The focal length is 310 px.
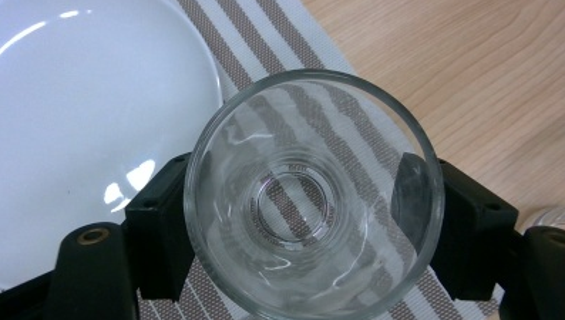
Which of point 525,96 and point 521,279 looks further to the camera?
point 525,96

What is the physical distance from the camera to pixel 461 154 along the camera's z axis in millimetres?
197

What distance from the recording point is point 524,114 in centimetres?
20.0

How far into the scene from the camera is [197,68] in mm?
195

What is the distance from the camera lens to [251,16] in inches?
8.56

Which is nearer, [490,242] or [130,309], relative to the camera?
[130,309]

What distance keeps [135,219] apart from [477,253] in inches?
3.18

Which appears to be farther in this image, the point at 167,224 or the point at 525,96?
the point at 525,96

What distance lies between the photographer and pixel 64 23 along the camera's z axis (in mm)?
210

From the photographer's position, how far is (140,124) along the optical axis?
20.1 cm

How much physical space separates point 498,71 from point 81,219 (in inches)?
11.23

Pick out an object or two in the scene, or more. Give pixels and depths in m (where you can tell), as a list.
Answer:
- striped placemat (273,34): 0.214 m
- glass tumbler (315,198)

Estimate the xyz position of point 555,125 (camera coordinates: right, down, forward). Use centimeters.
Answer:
(17.4, -2.2, 19.9)

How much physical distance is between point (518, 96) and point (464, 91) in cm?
3.5

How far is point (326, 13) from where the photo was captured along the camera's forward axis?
0.216 metres

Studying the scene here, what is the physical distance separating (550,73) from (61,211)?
32.7 cm

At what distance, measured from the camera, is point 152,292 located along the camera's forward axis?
7.7 cm

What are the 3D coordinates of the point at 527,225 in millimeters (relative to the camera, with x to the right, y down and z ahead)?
(149, 40, 189)
